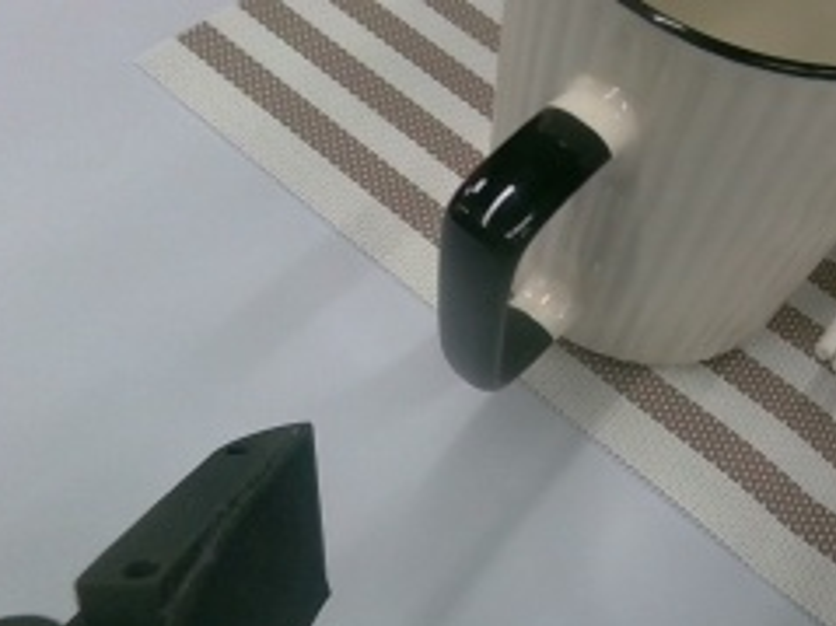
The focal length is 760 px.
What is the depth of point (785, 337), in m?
0.207
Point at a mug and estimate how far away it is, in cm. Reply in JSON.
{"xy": [711, 120], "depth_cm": 11.9}
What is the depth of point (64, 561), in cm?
15.9
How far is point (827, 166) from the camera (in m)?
0.127
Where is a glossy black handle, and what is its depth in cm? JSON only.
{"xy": [547, 159], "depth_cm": 11.5}
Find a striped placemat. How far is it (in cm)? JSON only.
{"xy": [341, 85], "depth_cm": 22.4}
